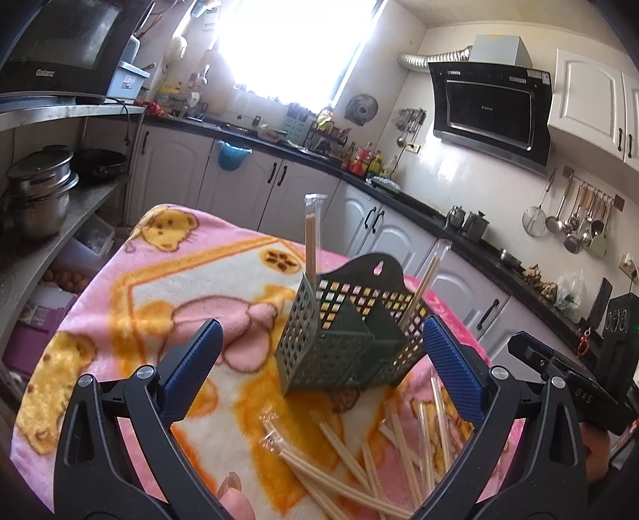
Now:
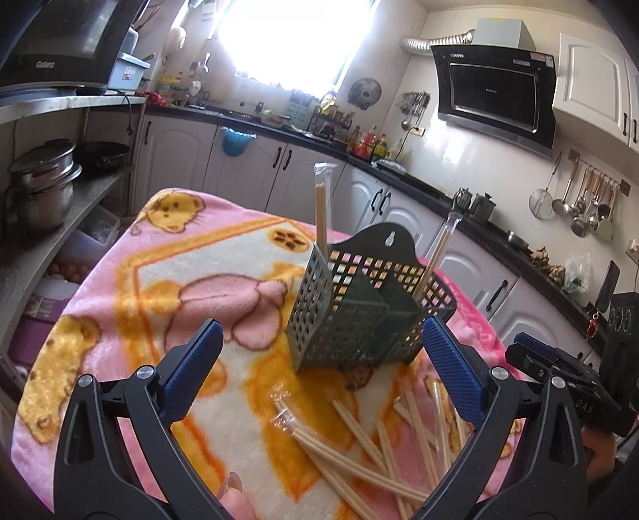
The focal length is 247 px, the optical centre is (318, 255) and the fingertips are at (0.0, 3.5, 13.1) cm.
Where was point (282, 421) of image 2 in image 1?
[270, 442]
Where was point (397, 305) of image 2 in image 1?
[384, 333]
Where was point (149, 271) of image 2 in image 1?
[143, 291]
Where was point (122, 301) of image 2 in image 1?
[117, 320]
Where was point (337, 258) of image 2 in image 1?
[326, 287]
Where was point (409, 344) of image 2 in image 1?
[396, 368]
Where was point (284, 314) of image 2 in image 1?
[273, 337]
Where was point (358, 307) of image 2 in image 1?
[344, 337]
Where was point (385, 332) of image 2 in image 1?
[371, 358]
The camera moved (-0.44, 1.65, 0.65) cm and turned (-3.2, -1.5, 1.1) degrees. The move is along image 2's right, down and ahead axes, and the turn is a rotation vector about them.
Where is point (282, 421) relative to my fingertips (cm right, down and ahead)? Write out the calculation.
Match in image 1: (270, 442)
Lens distortion: too large to triangulate
Estimated depth ≈ 18.5 cm
Right of the camera ≈ -3.3 cm
Down from the camera ≈ 15.1 cm
Offset = (right, down, depth) - fingertips = (-3.3, 15.1, 18.5) - (0.0, 3.5, 13.1) = (-3.3, 11.6, 5.4) cm
Between the fingers? no
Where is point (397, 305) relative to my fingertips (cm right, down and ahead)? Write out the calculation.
Match in image 1: (384, 333)
Lens distortion: too large to triangulate
Estimated depth ≈ 26.8 cm
Right of the camera ≈ 9.0 cm
Down from the camera ≈ 5.7 cm
Offset = (right, down, depth) - fingertips = (9.0, 5.7, 26.8) - (0.0, 3.5, 13.1) = (9.0, 2.2, 13.7) cm
Between the fingers? no
